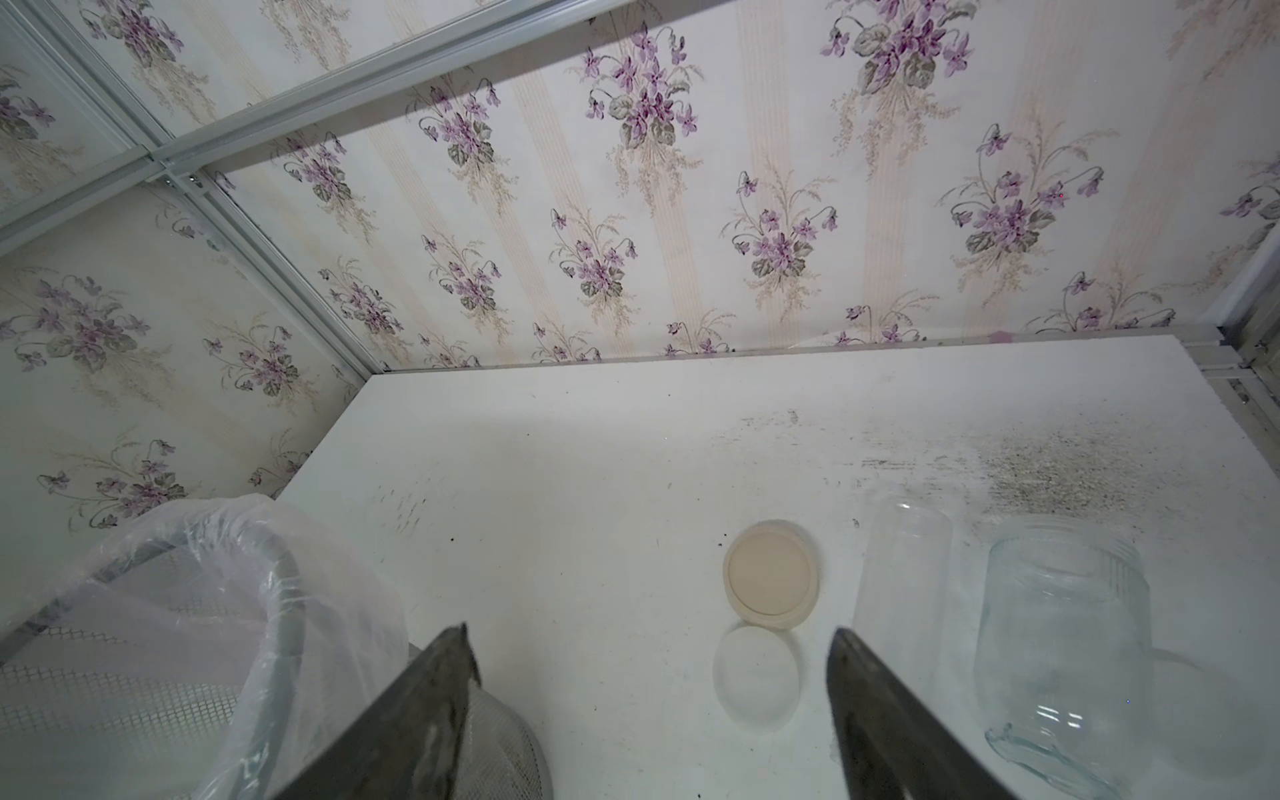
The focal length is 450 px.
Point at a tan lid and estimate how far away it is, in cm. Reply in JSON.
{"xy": [771, 571], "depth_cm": 39.9}
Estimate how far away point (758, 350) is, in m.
0.63
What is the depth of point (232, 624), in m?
0.26
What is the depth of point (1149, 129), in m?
0.38
